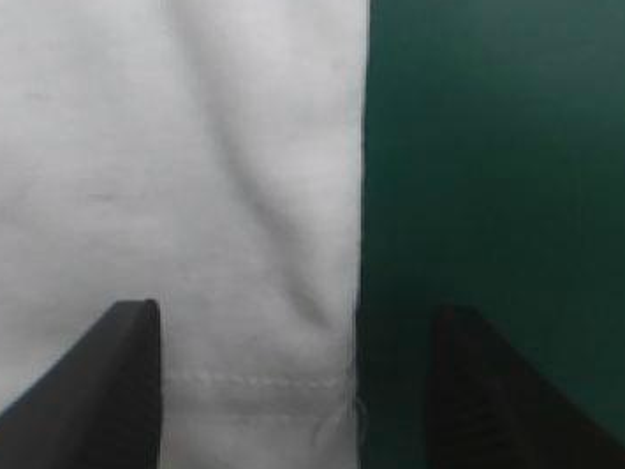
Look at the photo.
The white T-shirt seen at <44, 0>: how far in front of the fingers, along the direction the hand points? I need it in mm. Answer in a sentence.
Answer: Depth-wise, along the approach, the white T-shirt seen at <44, 0> lies in front of the fingers by 15 mm.
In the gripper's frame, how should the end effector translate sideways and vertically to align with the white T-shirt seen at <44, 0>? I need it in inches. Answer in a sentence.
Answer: To line the gripper up with the white T-shirt seen at <44, 0> in its own frame, it should move 1.3 in left and 1.9 in up.
